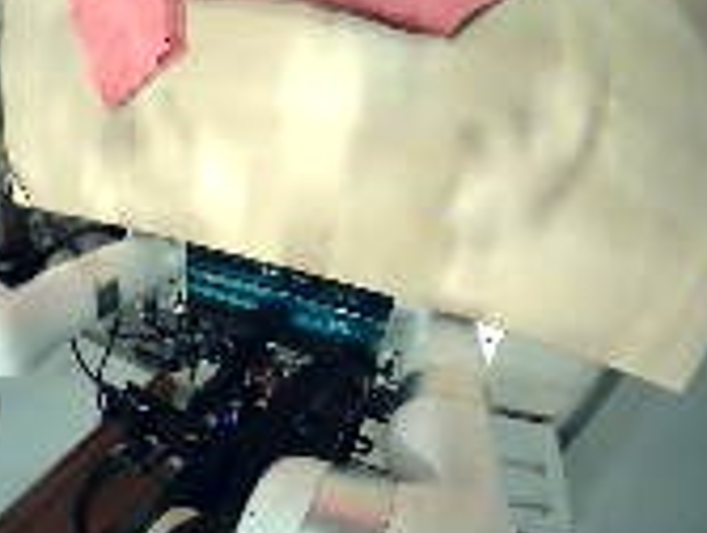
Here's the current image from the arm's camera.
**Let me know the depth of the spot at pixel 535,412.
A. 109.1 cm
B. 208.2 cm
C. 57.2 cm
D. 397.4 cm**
A

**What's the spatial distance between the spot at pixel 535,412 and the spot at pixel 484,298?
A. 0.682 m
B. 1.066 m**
B

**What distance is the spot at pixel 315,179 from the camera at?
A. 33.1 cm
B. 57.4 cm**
A

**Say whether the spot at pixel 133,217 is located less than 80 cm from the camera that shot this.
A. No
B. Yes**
B

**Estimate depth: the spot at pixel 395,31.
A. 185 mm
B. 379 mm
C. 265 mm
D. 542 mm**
C

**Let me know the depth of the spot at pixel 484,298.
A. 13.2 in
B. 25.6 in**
A

